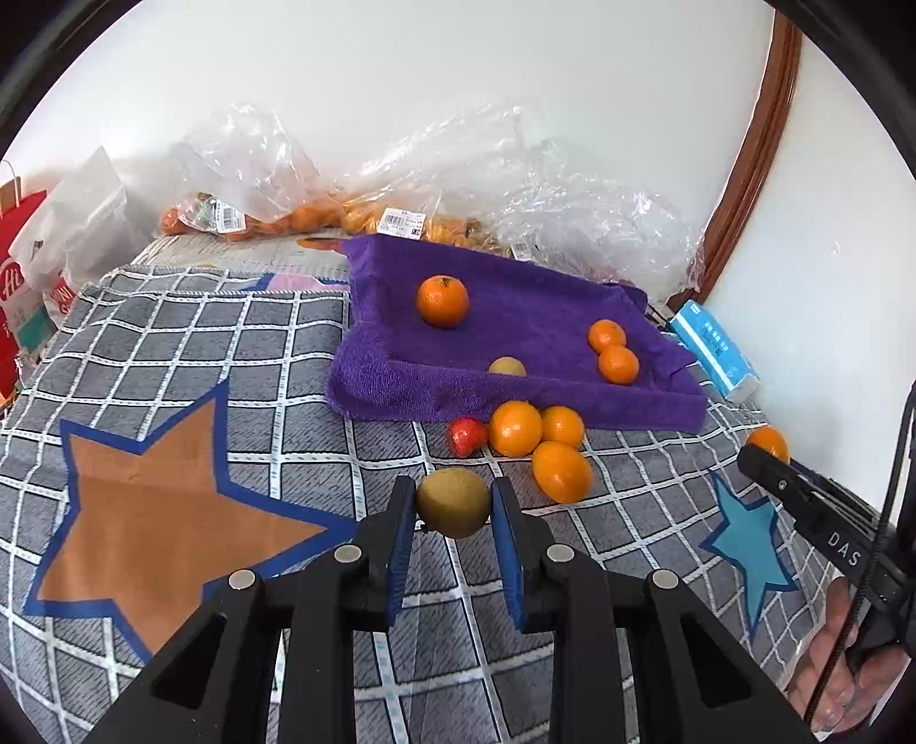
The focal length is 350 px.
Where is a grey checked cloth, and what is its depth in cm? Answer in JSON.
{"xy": [256, 339], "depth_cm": 21.9}
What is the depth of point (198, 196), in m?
0.26
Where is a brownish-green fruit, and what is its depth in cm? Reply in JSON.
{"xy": [453, 497], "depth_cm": 10.8}
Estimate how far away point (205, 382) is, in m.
0.18
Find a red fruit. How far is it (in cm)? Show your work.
Location: (465, 432)
Edge pixels: (448, 446), (482, 423)
Apparent span = sqrt((482 - 448)**2 + (446 - 423)**2) = 41 px
Actual span ~ 2.3 cm
Distance = focal length * actual span / apparent span = 350 * 2.3 / 41 = 19.6 cm
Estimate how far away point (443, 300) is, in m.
0.27
